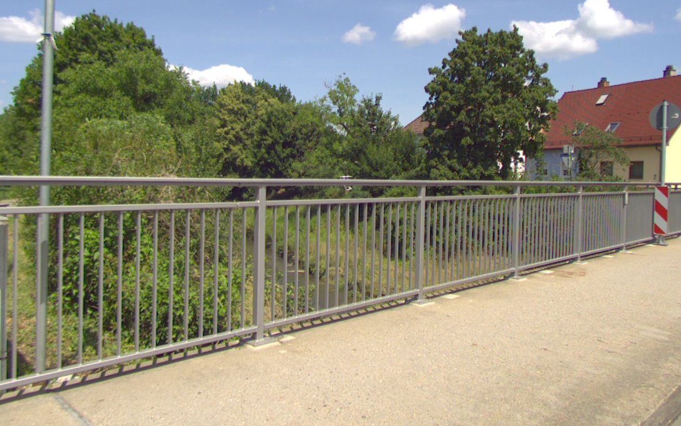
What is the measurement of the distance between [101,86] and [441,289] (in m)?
22.5

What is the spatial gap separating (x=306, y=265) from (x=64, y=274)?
31.6 m

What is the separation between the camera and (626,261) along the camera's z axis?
9.32 metres

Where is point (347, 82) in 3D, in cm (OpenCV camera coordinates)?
(66, -1242, 5337)

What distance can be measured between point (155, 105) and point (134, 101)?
9.43 feet

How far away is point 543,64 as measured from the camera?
35597 millimetres

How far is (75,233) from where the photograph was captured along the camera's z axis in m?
6.12

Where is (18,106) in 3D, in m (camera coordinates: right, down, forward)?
(-33.99, -10.82, 54.56)

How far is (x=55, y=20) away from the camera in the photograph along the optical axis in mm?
3386

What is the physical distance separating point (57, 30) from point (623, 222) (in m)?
10.4

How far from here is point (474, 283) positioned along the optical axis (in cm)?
2759

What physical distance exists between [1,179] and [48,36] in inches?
39.3

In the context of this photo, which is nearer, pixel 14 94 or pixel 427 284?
pixel 427 284

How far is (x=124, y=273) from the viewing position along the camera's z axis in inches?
248

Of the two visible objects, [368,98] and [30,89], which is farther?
[30,89]

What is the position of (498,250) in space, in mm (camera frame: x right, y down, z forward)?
(2051, 468, 7260)

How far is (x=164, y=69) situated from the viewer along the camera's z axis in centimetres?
3293

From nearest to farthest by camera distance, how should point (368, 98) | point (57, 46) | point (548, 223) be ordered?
point (57, 46)
point (548, 223)
point (368, 98)

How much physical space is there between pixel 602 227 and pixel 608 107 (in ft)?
124

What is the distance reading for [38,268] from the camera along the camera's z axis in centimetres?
691

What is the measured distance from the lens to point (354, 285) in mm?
30029

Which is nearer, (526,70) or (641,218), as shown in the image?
(641,218)

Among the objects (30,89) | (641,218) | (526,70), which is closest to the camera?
(641,218)
